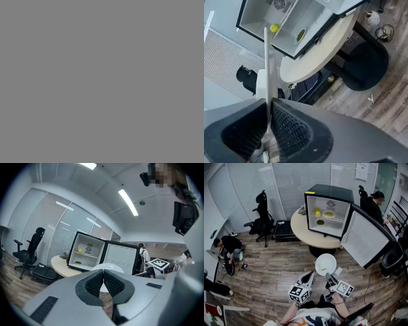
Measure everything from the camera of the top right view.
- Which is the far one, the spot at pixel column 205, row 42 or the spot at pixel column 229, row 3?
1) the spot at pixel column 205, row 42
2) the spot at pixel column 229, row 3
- 1)
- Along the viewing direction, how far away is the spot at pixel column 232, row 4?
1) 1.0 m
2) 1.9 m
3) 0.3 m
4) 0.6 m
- 1)
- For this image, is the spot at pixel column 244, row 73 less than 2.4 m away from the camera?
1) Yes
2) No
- 1)
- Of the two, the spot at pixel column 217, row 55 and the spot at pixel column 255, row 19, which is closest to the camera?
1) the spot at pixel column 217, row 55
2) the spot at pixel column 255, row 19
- 2)
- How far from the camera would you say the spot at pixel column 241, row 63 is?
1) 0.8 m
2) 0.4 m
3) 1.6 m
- 3)
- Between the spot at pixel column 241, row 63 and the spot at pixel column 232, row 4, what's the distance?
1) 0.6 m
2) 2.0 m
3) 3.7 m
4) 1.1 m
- 4)
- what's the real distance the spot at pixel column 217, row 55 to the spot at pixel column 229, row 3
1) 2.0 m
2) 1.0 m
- 2)
